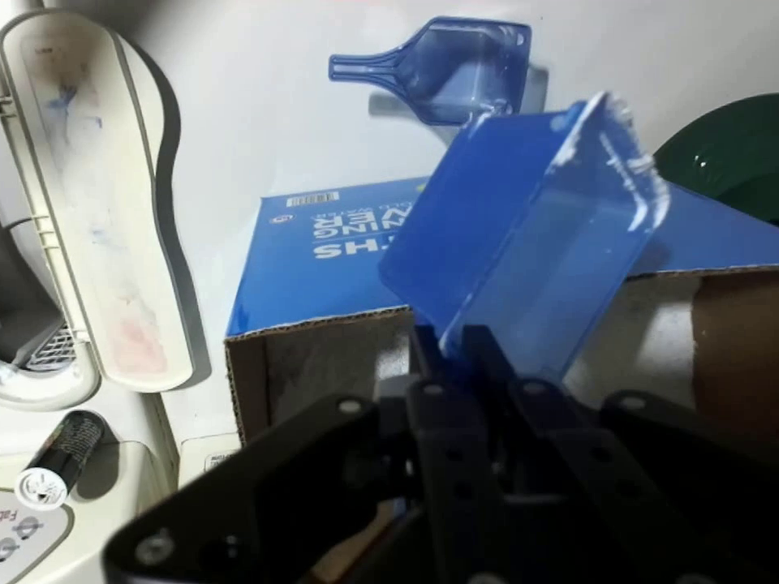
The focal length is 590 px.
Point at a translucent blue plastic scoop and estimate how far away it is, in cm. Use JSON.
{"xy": [455, 70], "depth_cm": 45.0}
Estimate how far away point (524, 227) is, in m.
0.161
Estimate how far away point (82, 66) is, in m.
0.416
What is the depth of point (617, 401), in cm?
12.3
